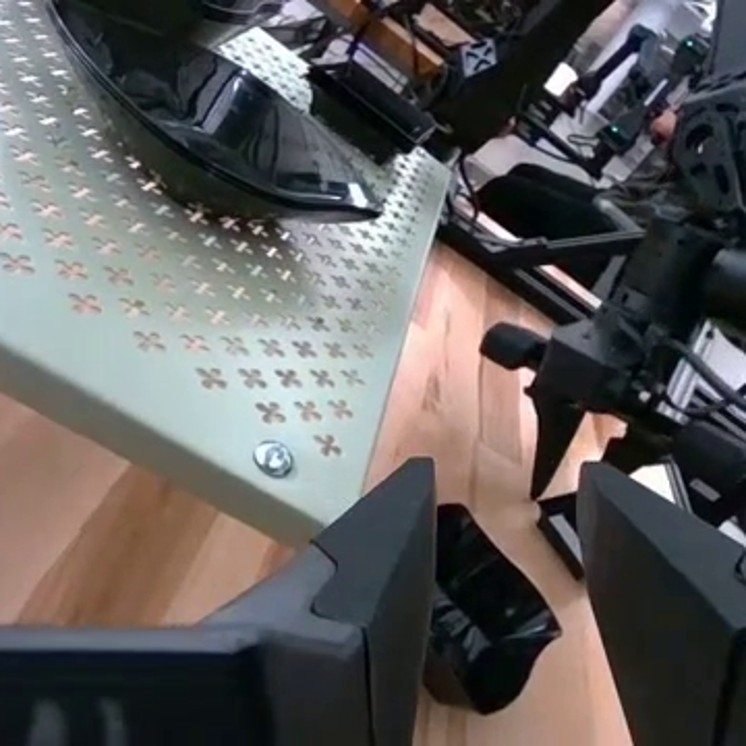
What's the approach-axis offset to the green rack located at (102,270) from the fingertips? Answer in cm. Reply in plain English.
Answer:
Counting only the direction the gripper points, the green rack located at (102,270) is ahead of the jaw tips by 6.8 centimetres.
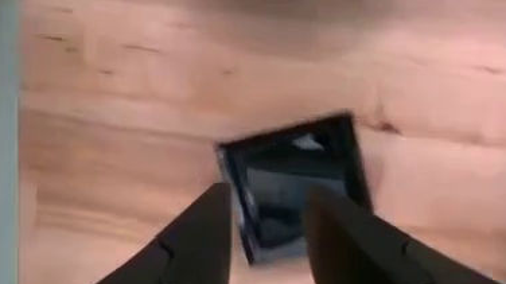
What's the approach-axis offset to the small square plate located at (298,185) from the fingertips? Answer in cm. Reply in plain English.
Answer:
Counting only the direction the gripper points, the small square plate located at (298,185) is ahead of the jaw tips by 8.7 centimetres.
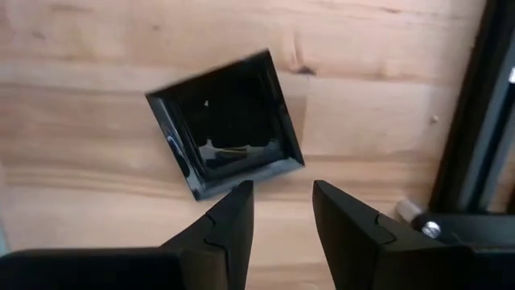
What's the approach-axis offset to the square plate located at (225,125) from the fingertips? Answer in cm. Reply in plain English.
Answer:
Counting only the direction the gripper points, the square plate located at (225,125) is ahead of the jaw tips by 4.1 centimetres.
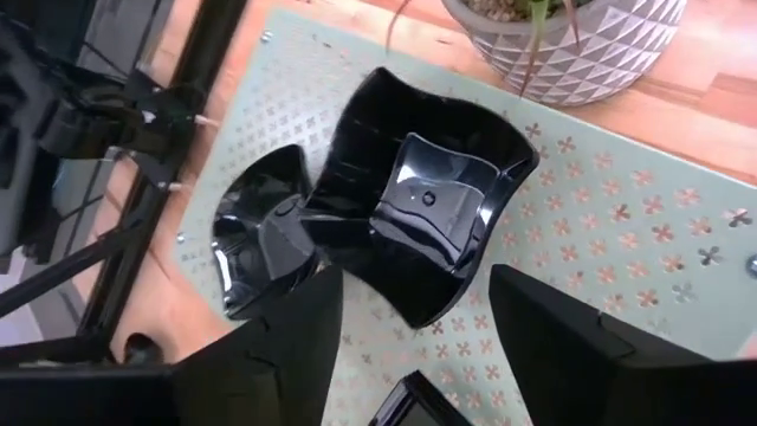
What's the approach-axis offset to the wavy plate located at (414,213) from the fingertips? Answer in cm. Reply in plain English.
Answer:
Counting only the direction the gripper points, the wavy plate located at (414,213) is ahead of the jaw tips by 7.6 centimetres.
